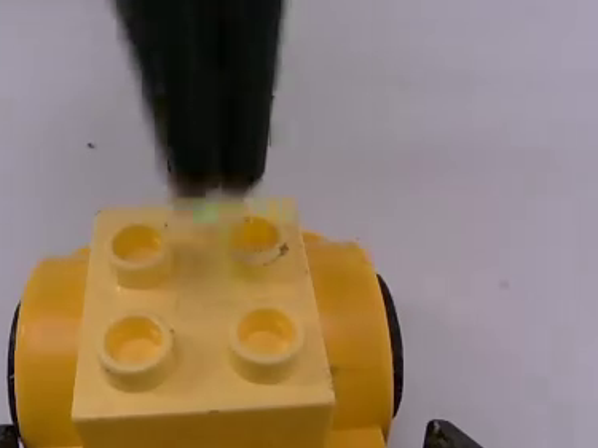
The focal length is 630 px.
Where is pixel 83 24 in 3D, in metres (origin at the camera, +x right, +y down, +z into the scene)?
(-0.077, -0.071, 0.216)

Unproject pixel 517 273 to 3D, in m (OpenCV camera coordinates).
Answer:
(0.048, 0.011, 0.146)

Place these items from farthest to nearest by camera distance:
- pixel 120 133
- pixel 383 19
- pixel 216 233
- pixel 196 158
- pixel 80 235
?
pixel 383 19 > pixel 120 133 > pixel 80 235 > pixel 216 233 > pixel 196 158

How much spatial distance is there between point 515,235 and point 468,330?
0.106ft

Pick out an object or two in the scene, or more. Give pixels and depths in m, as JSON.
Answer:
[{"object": "pale yellow four-stud block", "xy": [204, 444], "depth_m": 0.077}]

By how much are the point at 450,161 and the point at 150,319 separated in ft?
0.380

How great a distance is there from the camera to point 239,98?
0.224 ft

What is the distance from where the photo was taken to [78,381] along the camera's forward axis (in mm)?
74

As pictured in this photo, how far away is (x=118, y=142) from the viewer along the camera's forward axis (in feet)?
0.560

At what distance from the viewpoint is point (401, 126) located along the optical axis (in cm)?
18.2

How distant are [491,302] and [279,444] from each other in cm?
7.5

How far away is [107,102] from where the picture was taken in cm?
18.4

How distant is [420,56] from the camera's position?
0.685 ft

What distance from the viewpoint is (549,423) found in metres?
0.120

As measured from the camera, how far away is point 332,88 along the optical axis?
19.4 cm

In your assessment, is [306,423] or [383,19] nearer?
[306,423]

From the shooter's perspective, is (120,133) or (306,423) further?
(120,133)

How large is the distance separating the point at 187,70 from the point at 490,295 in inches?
3.83
